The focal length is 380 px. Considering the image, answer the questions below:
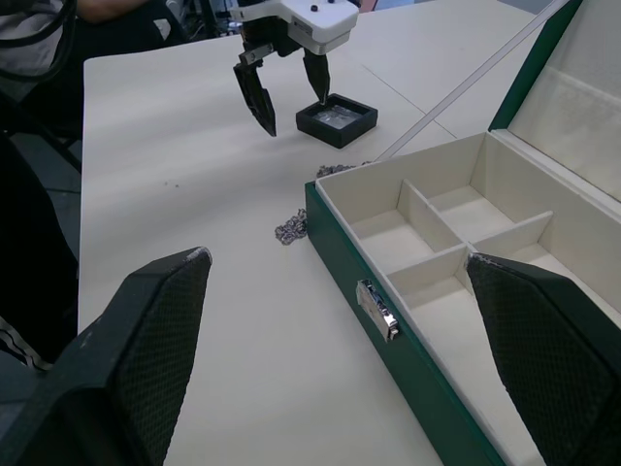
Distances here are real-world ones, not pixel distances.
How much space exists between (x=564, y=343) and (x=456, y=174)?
0.279 m

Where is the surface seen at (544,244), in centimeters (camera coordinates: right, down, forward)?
(17.9, 0.9, 28.3)

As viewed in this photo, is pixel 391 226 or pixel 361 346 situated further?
pixel 391 226

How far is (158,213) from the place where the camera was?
0.346m

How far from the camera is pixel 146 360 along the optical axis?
0.063 metres

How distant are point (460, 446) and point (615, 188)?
205 mm

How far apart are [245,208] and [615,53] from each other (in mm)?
296

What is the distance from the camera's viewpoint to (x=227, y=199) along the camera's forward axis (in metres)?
0.357

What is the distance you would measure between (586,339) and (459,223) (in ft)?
0.875

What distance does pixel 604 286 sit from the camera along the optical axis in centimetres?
24.7

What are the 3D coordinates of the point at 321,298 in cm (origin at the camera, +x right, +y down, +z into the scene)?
(1.0, 4.8, 27.6)

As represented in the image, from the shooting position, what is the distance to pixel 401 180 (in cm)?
30.4

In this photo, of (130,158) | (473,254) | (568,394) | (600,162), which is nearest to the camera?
(568,394)

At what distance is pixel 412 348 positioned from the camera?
0.193 metres

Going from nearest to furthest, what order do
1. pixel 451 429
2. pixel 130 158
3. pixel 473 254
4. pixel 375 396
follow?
pixel 473 254, pixel 451 429, pixel 375 396, pixel 130 158

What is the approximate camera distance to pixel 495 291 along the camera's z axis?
8.8 cm

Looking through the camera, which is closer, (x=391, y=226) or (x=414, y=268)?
(x=414, y=268)

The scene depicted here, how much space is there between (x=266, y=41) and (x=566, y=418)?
338mm

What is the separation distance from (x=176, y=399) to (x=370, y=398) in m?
0.174

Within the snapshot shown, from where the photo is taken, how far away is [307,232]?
32.0 centimetres

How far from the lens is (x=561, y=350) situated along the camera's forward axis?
0.218 feet

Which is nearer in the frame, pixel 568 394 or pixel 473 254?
pixel 568 394

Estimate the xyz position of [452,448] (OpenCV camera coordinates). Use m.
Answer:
(0.069, 0.104, 0.180)
